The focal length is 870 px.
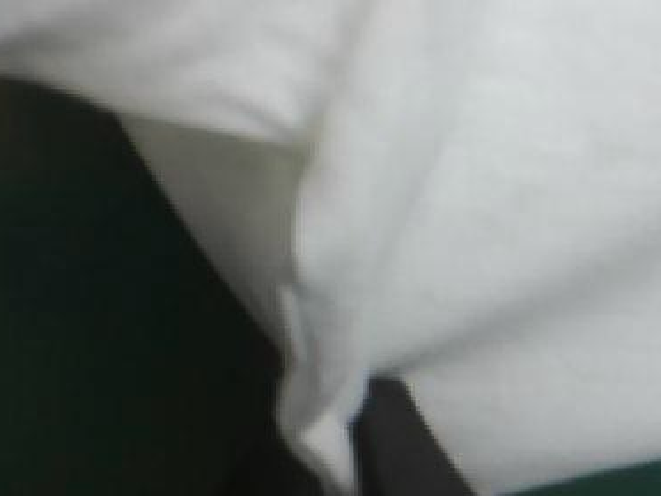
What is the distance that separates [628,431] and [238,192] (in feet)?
0.212

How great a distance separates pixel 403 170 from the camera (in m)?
0.106

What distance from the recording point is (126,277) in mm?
111

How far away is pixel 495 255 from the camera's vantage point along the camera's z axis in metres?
0.112

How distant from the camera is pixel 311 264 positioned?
104 mm

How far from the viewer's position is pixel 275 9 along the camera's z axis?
99mm

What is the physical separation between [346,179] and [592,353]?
0.145 feet

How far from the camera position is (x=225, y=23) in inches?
3.88

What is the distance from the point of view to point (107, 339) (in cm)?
11.4

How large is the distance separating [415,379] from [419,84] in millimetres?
40

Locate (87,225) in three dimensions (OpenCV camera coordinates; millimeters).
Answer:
(-30, -3, 107)

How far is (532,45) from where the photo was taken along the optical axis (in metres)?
0.107

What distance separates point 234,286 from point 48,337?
0.081ft

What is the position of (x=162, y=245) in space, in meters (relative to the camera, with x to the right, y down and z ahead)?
(-0.021, 0.000, 0.109)

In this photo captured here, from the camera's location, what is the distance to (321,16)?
0.327 feet

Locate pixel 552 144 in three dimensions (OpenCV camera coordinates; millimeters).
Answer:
(28, -13, 110)

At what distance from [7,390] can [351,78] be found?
0.196 ft

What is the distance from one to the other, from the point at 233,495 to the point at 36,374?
40 millimetres
